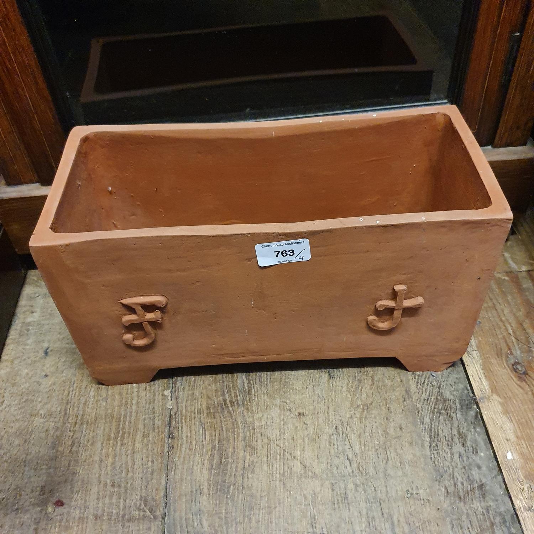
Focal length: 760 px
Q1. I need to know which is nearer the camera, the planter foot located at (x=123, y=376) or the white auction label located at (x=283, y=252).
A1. the white auction label

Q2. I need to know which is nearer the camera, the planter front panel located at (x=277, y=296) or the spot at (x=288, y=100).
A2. the planter front panel located at (x=277, y=296)

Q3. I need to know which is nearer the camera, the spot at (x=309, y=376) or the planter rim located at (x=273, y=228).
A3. the planter rim located at (x=273, y=228)

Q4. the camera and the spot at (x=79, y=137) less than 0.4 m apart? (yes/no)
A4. no

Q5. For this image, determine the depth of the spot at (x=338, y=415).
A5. approx. 0.708 m

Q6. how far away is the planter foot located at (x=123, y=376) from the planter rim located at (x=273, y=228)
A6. approx. 0.225 m

